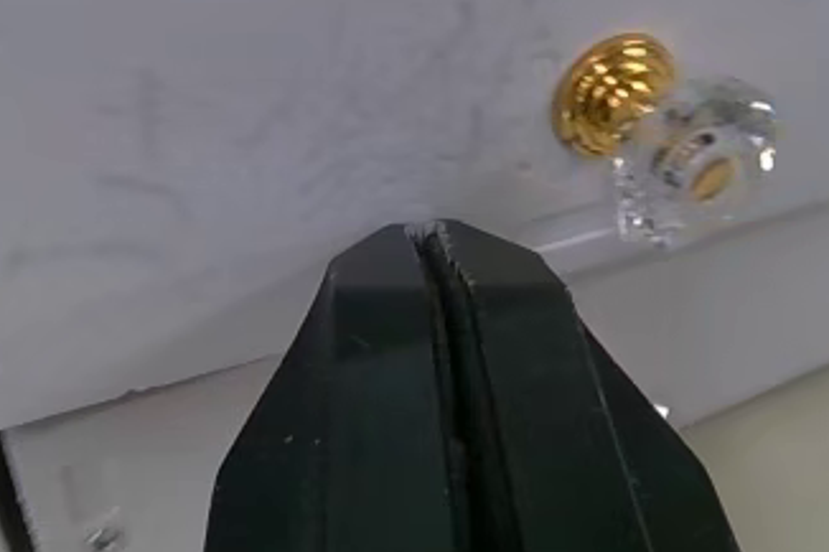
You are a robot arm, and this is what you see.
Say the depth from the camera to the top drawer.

about 8 cm

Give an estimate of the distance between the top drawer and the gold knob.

about 4 cm

